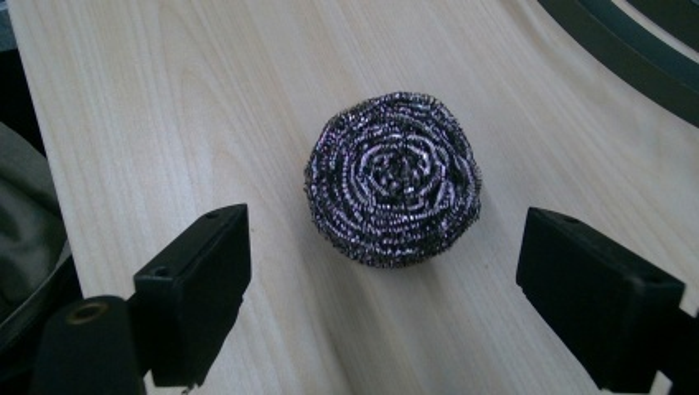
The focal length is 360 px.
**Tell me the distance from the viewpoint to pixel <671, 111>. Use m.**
about 0.16 meters

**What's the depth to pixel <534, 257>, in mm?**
about 87 millimeters

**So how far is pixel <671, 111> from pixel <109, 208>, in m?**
about 0.25 meters

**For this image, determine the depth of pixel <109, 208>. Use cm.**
about 15 centimeters

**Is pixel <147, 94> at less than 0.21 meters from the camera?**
yep

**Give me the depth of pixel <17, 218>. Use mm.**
about 238 millimeters

